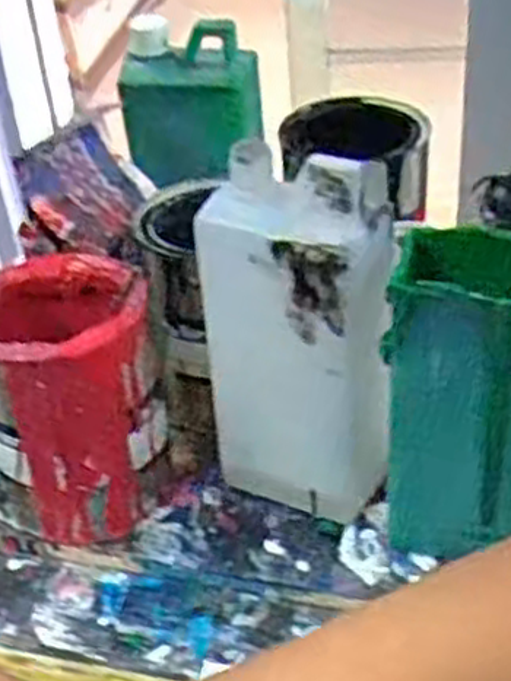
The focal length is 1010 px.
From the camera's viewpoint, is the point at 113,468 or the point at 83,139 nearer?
the point at 113,468

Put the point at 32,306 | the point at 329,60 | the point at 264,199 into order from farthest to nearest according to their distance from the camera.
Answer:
the point at 329,60, the point at 32,306, the point at 264,199

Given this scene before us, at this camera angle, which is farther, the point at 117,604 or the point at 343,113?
the point at 343,113

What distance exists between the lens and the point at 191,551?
0.61m

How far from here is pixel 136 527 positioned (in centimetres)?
62.5

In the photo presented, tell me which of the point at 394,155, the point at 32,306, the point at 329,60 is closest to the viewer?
the point at 32,306

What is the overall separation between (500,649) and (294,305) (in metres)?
0.24

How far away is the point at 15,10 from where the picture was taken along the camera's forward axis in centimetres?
220.9

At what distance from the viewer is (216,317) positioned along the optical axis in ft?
1.89

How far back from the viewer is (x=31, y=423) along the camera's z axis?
56.6 cm

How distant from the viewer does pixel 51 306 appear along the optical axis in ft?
2.06

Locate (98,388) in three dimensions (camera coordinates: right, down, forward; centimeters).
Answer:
(-8.7, 2.7, 56.7)

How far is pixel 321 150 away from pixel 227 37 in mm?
98

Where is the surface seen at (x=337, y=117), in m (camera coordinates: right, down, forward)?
(0.059, -0.157, 0.735)

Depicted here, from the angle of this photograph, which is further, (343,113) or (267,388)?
(343,113)

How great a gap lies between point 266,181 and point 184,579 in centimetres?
23.8

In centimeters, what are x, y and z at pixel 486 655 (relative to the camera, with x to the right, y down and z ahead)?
(8.1, 11.0, 34.3)

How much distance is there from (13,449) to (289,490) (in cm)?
16.9

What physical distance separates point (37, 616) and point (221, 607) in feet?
0.36

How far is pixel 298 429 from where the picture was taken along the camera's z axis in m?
0.59

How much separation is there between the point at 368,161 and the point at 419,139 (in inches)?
1.65

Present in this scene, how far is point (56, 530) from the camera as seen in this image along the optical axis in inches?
24.21

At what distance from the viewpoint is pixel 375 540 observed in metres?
0.60
